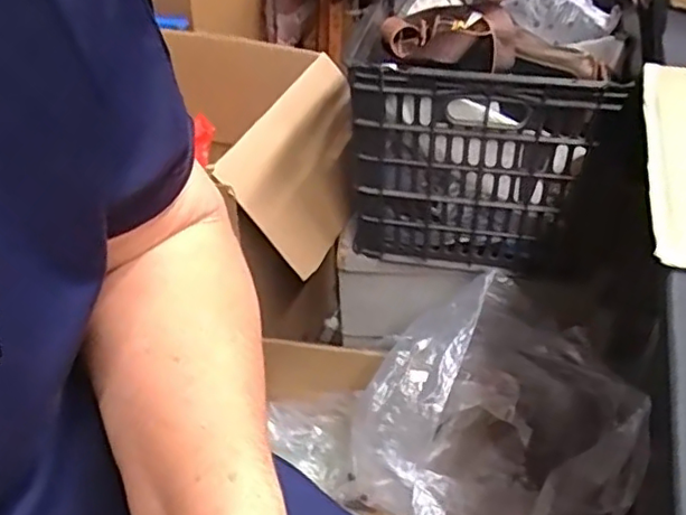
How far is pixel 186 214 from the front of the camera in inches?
12.32

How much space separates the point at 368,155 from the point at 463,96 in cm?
14.5

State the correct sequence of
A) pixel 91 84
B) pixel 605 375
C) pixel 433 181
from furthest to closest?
pixel 433 181 → pixel 605 375 → pixel 91 84

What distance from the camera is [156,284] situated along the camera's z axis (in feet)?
0.983

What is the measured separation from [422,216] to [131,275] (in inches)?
23.88

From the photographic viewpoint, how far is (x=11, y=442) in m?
0.216

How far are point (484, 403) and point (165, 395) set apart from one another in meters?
0.589

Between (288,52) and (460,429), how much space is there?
0.683 meters

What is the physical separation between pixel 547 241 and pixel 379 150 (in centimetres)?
24.1

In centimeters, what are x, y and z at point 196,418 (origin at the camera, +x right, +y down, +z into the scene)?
(-5.4, 6.0, 25.1)

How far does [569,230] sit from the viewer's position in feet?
2.690

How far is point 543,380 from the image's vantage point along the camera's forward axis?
2.770 feet

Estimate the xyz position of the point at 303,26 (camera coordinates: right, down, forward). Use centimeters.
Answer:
(-9.7, -58.5, 172.5)

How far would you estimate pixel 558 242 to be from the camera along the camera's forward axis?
0.832 metres

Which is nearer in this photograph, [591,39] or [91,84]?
[91,84]

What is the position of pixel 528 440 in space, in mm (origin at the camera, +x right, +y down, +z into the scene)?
(221, 217, 776)

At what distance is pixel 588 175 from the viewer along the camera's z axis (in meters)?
0.781

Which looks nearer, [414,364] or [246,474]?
[246,474]

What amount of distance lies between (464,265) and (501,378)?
0.169 meters

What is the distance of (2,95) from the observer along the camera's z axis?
0.193 meters

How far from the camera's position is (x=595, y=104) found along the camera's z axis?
72.5cm

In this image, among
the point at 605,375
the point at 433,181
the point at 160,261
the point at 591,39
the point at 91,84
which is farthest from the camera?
the point at 591,39

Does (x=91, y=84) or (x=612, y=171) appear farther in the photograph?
(x=612, y=171)
